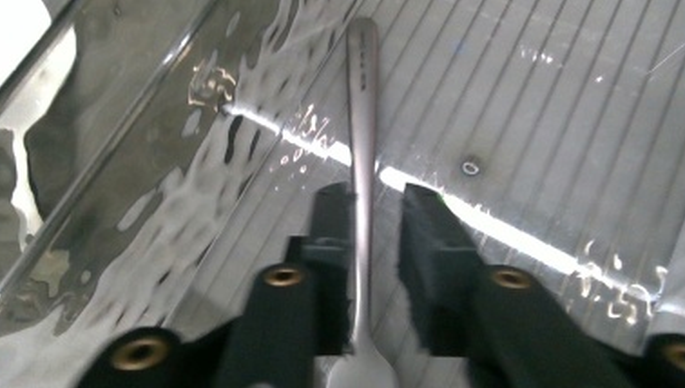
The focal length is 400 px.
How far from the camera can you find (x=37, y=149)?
102mm

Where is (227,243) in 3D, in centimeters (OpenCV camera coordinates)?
(-4.5, 1.9, 15.3)

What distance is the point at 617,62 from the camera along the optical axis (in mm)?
160

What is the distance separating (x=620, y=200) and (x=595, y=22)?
0.077 metres

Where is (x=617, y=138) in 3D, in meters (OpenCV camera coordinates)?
(0.106, -0.021, 0.152)

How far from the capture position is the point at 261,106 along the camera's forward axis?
138 millimetres

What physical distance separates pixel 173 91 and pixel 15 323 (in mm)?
60

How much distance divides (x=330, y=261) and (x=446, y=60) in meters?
0.123

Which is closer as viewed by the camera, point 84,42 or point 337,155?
point 84,42

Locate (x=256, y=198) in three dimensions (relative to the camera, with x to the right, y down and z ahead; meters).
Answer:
(-0.034, 0.002, 0.156)

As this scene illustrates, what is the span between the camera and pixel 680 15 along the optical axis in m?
0.163

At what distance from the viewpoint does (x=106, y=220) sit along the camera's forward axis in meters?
0.093

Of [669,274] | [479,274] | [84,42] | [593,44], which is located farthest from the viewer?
[593,44]

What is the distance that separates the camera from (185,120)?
103 millimetres

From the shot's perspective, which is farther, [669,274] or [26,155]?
[669,274]

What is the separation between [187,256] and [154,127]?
0.197ft

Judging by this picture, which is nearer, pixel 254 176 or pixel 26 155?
pixel 26 155

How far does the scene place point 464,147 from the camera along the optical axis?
0.155m

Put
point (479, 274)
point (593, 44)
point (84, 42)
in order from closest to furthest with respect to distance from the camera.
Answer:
1. point (479, 274)
2. point (84, 42)
3. point (593, 44)

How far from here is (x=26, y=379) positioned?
0.092 m

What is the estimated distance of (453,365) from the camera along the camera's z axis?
0.447ft

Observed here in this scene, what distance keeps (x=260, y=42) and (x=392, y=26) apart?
0.250 ft

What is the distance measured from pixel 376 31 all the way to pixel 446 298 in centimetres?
13.1
